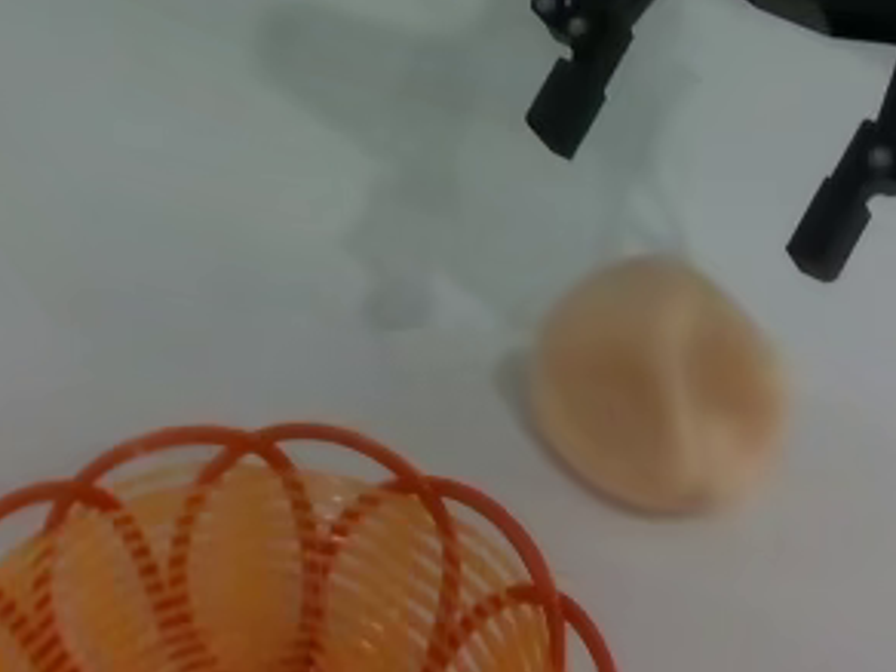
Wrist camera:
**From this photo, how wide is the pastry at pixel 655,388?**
Approx. 0.063 m

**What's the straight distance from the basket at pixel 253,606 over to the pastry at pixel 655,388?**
Approx. 0.118 m

